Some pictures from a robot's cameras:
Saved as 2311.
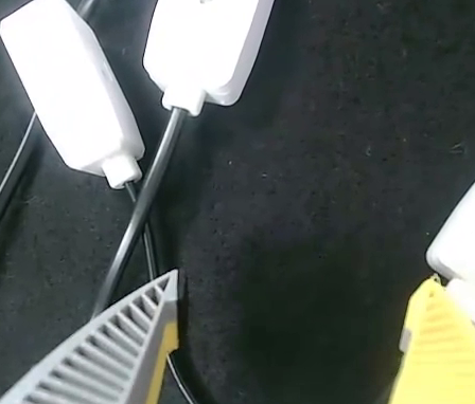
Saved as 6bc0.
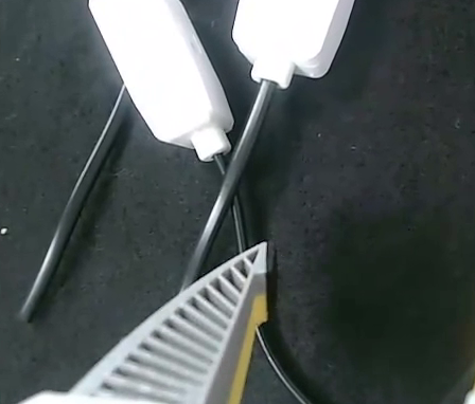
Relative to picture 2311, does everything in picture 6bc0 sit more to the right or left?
right

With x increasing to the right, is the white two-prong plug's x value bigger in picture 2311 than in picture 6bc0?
no

